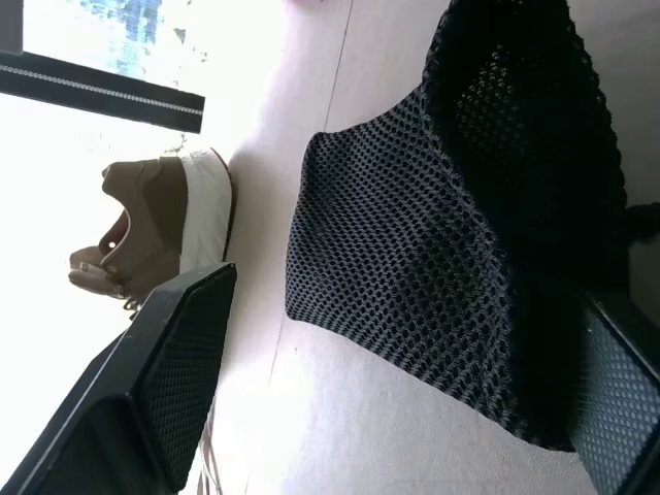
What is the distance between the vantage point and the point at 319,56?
233 millimetres

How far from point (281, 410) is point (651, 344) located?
198 millimetres

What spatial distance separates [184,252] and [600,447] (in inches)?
13.05

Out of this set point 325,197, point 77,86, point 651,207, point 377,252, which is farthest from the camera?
point 77,86

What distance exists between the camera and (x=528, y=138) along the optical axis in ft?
0.286

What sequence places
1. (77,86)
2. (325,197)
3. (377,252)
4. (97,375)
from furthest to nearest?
1. (77,86)
2. (325,197)
3. (377,252)
4. (97,375)

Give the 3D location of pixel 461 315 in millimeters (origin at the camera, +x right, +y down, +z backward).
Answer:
(31, 16, -96)

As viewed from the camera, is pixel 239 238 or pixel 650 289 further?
pixel 239 238

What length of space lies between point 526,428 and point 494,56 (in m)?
0.082

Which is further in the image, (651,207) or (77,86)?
(77,86)

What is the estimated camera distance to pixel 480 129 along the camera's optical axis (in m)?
0.096

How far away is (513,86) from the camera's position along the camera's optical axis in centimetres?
9.1

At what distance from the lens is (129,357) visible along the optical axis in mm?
61

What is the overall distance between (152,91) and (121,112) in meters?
0.071

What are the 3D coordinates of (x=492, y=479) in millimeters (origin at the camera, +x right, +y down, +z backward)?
(43, 62, -107)

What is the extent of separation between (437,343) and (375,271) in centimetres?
3.7

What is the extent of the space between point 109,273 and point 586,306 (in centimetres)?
36.6

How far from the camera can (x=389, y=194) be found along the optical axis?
0.139 metres

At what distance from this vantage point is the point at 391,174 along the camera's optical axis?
0.466 feet

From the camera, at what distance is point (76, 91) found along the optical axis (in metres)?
0.653

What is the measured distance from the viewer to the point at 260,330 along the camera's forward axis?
0.269 m

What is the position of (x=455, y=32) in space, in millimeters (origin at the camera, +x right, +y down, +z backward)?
(29, -50, -92)

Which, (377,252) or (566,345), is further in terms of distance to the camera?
(377,252)
